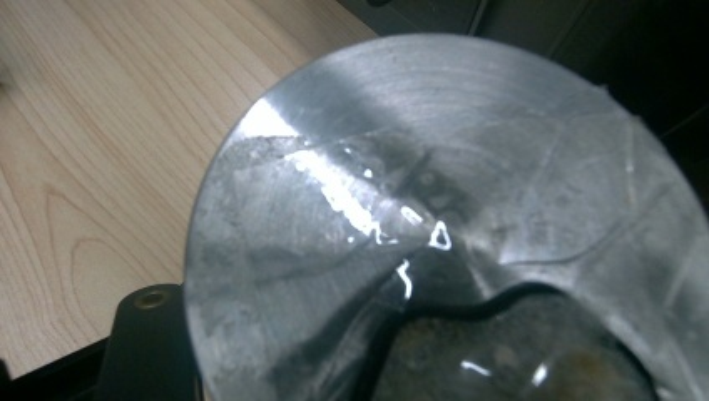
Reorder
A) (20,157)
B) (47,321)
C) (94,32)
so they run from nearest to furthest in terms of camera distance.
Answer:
1. (47,321)
2. (20,157)
3. (94,32)

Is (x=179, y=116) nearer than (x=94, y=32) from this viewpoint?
Yes

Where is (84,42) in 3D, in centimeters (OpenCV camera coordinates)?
(-14.7, -8.6, 19.7)

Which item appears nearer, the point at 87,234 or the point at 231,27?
the point at 87,234

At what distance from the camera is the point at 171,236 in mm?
156

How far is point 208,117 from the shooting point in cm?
17.5

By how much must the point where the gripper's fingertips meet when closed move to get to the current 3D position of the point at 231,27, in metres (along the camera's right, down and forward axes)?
(-0.075, -0.101, 0.085)

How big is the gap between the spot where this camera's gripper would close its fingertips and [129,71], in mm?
164

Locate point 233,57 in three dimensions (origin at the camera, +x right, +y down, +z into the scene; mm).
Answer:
(-63, -74, 189)

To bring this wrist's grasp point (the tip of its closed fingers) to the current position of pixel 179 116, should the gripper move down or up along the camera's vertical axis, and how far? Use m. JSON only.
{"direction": "up", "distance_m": 0.048}

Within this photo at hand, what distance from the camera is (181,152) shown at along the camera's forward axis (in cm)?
16.9

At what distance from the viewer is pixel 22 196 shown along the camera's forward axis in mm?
164

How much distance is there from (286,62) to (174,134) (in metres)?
0.066

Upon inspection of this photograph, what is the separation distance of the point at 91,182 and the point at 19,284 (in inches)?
1.94

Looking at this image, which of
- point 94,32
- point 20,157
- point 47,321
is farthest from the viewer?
point 94,32

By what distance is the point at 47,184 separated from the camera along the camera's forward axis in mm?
166

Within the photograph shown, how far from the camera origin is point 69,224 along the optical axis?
0.159 meters

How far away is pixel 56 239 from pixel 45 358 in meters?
0.049

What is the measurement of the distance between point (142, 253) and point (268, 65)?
0.353 ft

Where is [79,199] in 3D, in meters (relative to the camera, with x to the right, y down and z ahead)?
(-0.124, 0.000, 0.164)

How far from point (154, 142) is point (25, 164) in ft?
0.201

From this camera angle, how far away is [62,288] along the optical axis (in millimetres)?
149

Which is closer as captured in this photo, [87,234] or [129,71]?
[87,234]

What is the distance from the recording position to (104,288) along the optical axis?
5.89 inches

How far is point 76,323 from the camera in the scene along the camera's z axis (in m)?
0.144

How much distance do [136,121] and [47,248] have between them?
0.223 feet
